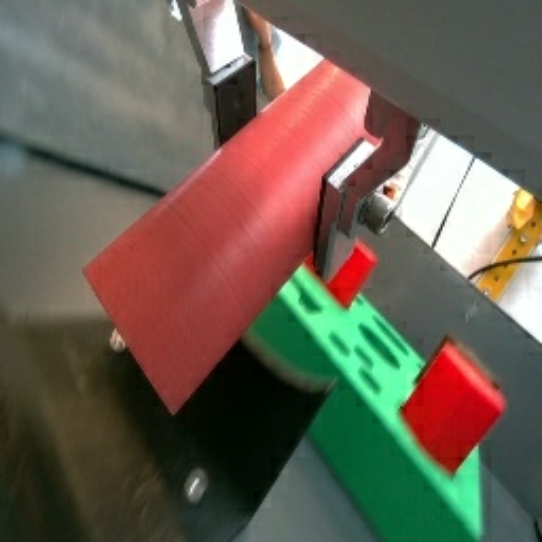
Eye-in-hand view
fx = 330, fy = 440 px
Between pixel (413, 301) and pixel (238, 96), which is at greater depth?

pixel (413, 301)

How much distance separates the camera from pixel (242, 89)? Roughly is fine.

14 cm

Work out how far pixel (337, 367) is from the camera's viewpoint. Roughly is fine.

25 cm

